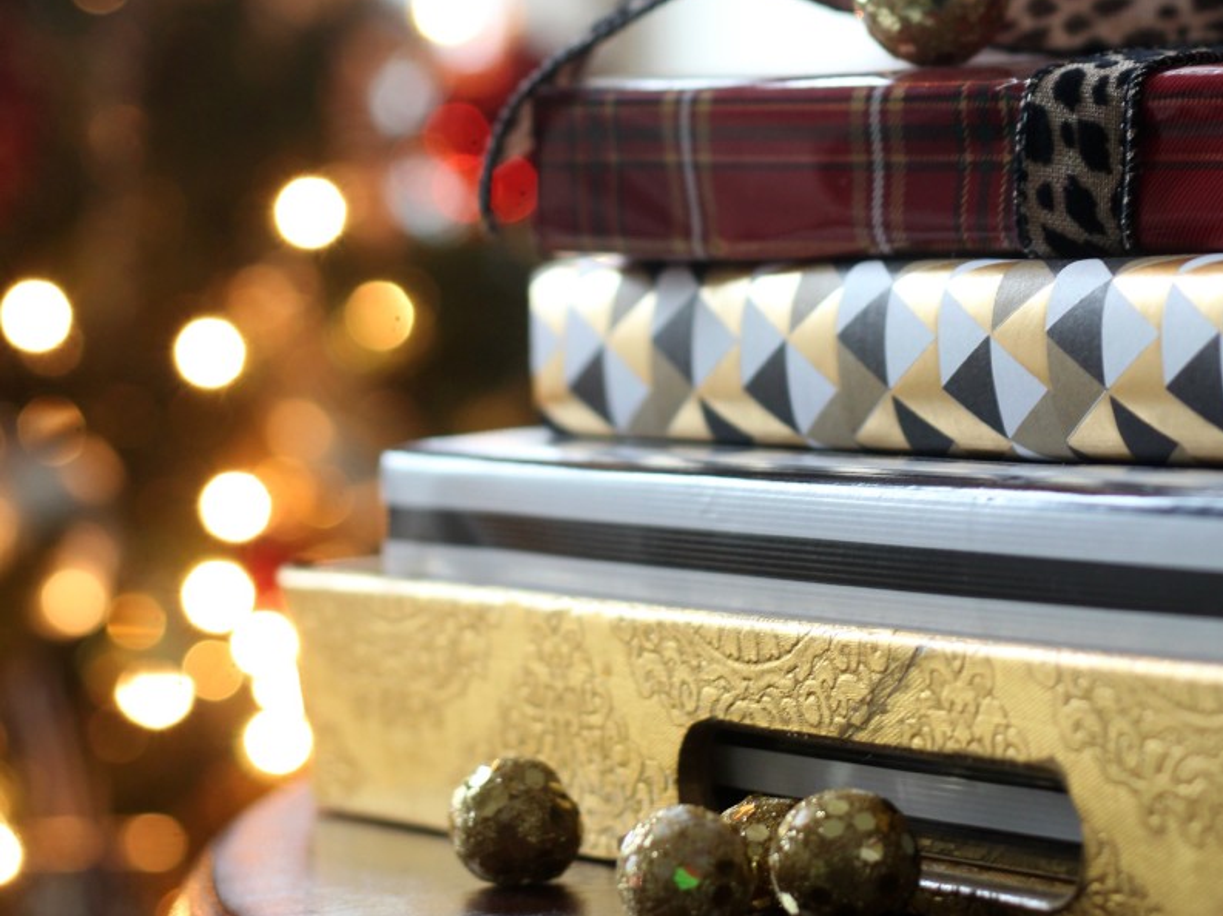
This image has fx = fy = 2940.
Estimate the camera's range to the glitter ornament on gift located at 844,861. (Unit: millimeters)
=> Around 531 millimeters.
